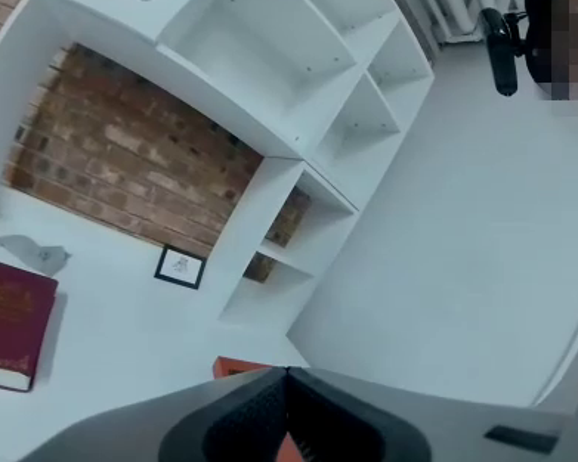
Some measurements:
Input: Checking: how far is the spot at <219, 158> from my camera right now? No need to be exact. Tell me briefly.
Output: About 74 cm.
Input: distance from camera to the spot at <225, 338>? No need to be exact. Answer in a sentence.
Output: The spot at <225, 338> sits about 54 cm away.
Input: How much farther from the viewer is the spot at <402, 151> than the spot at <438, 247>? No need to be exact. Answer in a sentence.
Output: Depth difference is 31 cm.
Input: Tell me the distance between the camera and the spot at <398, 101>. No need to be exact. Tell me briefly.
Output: About 79 cm from the camera.
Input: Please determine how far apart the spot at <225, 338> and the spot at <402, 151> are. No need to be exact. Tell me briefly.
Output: About 119 cm.
